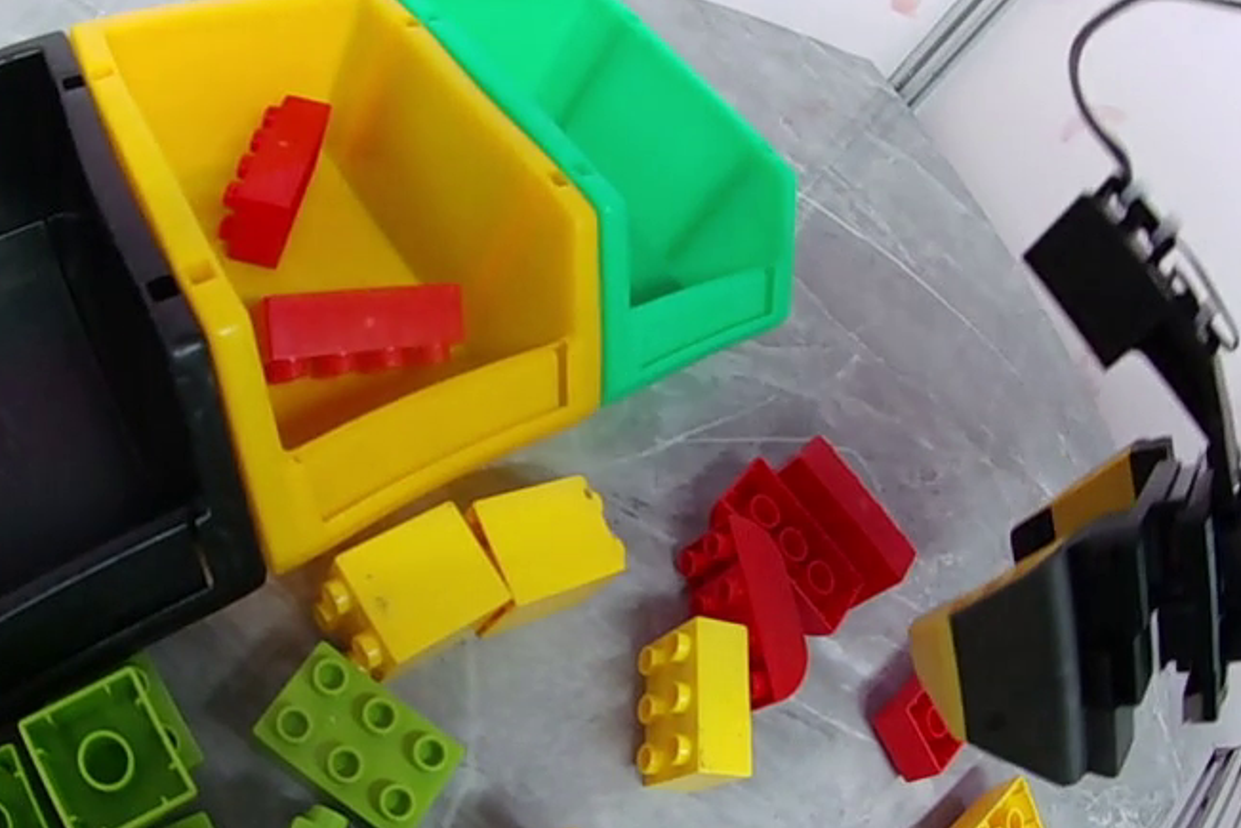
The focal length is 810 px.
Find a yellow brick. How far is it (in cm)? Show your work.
Position in the image: (420, 582)
Edges: (326, 634), (482, 550)
Apparent size = sqrt((482 - 326)**2 + (634 - 550)**2) = 177 px
Actual size ~ 4.9 cm
Distance from the camera = focal length * actual size / apparent size = 810 * 4.9 / 177 = 22.4 cm
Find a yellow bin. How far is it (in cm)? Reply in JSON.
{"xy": [429, 191], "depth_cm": 26.0}
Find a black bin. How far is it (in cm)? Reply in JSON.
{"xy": [33, 510], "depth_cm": 19.3}
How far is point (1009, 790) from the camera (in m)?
0.276
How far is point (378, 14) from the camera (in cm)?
23.9
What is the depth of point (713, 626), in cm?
23.9
